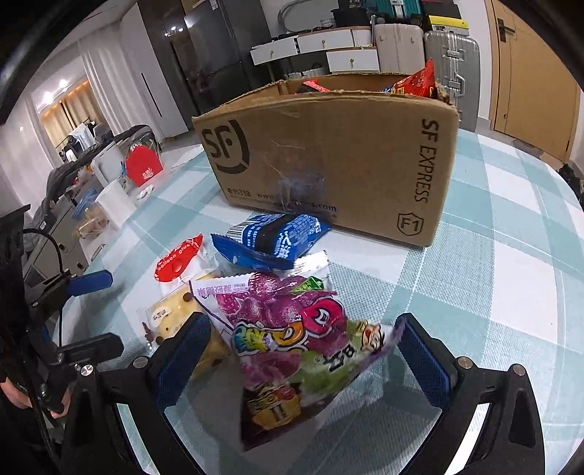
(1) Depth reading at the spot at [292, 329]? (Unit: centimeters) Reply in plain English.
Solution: From the look of it, the spot at [292, 329] is 10.5 centimetres from the camera.
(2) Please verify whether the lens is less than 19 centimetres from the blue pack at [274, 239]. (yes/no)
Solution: yes
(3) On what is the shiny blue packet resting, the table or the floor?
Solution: The table
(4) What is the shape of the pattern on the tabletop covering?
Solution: Straight stripes
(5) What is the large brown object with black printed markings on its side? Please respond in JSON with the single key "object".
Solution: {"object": "cardboard box"}
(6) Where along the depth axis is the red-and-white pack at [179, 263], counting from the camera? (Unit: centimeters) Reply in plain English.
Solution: From the look of it, the red-and-white pack at [179, 263] is 16.8 centimetres from the camera.
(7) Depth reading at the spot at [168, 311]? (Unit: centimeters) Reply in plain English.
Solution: From the look of it, the spot at [168, 311] is 13.7 centimetres from the camera.
